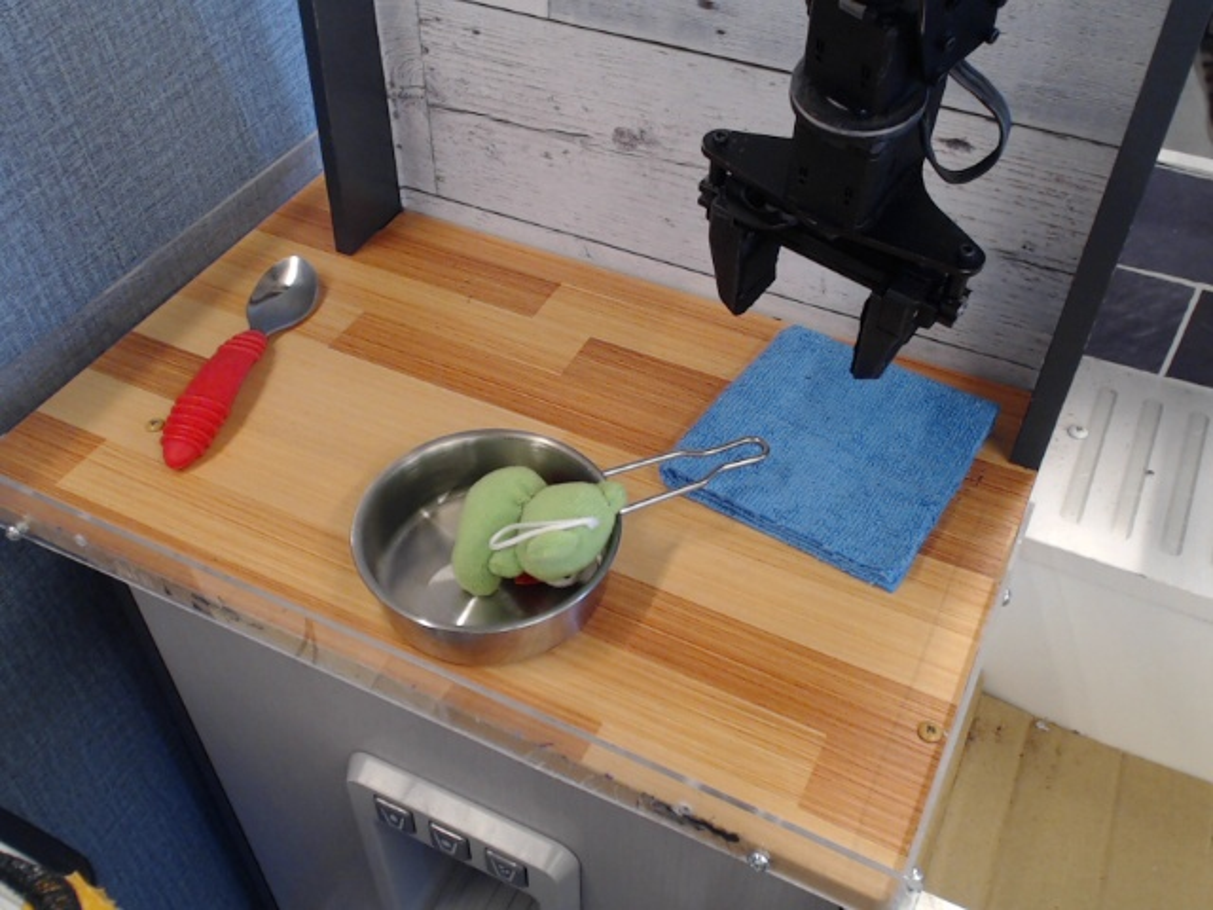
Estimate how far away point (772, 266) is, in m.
0.439
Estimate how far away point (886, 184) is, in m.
0.364
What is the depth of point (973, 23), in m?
0.318
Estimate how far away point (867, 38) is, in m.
0.311
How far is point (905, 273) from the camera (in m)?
0.373
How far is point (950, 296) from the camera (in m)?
0.372
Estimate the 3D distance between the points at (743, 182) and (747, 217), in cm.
1.2
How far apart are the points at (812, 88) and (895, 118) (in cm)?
2.6
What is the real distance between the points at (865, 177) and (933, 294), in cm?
5.1
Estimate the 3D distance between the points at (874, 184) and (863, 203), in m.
0.007
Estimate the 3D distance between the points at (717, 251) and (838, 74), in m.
0.096
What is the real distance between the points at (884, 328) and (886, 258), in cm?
2.3
